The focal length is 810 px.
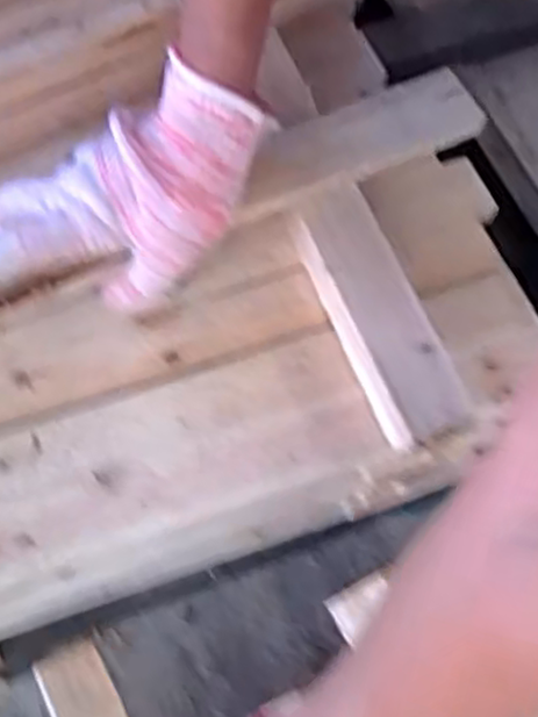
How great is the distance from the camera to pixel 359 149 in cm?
51.2

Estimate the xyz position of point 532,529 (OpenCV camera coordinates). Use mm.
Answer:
(75, 49, 230)

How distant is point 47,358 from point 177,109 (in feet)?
0.494

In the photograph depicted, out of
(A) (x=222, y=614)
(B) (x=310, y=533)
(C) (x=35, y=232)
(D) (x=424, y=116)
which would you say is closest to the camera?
(C) (x=35, y=232)

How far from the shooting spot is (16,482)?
0.423 m

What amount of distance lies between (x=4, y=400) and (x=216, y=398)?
0.120m

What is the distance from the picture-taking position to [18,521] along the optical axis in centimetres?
41.4

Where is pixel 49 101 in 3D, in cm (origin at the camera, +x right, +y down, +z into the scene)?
(-12.3, -14.1, 46.7)

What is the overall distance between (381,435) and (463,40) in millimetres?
732

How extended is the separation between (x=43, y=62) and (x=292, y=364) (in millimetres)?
217

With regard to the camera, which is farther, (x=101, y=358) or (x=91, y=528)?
(x=101, y=358)

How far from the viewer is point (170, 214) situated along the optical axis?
0.418 metres

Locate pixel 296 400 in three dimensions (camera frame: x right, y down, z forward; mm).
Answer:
(16, 25, 463)

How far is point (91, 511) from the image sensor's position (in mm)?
420

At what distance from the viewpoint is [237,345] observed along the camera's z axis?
0.480m

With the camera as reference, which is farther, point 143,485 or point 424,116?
point 424,116

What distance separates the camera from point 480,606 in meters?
0.243

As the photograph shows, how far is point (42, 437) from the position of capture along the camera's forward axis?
0.436 meters

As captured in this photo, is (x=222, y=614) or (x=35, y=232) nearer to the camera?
(x=35, y=232)

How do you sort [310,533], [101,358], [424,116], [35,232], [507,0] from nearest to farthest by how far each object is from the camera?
[35,232]
[101,358]
[424,116]
[310,533]
[507,0]

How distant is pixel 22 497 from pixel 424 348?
23.2 cm

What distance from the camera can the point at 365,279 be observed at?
471 millimetres

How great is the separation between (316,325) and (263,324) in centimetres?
3.2
